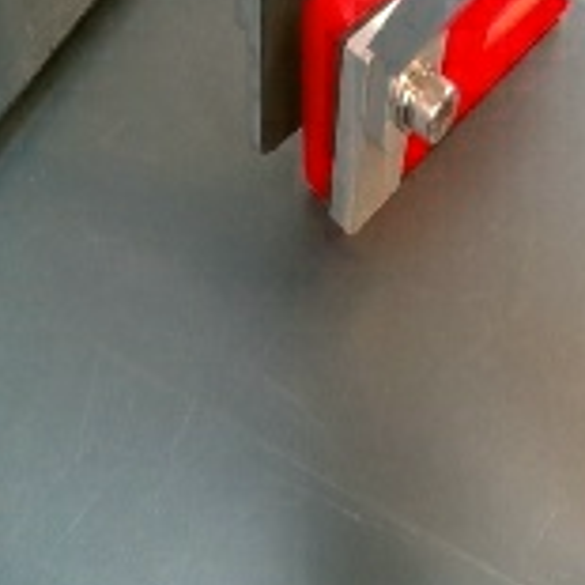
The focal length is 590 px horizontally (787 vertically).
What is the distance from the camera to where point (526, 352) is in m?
0.146

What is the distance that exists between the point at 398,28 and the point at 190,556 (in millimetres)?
92

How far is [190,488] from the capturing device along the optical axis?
0.445ft

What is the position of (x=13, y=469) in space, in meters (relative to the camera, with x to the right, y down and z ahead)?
(-0.066, 0.032, 0.139)

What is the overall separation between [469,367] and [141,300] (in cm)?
8.5

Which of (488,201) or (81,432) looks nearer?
(81,432)

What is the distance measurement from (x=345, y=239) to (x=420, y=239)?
0.021 metres

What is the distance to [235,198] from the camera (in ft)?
0.560

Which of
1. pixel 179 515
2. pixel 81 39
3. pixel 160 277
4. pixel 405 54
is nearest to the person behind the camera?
pixel 405 54

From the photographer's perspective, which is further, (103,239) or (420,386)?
(103,239)

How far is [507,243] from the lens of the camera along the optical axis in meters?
0.160

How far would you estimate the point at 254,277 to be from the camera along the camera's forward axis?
159mm

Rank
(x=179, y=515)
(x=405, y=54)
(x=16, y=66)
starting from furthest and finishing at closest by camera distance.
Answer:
(x=16, y=66)
(x=179, y=515)
(x=405, y=54)

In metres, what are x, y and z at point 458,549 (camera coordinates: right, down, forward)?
(0.035, 0.041, 0.127)

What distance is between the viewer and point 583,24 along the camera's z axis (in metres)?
0.196

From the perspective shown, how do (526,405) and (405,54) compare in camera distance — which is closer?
(405,54)

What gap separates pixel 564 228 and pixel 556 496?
58 mm

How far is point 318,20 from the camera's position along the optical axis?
0.138 metres

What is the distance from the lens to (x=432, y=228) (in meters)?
0.163

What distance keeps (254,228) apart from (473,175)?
0.064 metres

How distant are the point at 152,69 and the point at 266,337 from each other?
0.089 m

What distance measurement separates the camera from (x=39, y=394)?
14.7 centimetres

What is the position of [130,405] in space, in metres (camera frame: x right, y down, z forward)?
(-0.040, 0.021, 0.145)
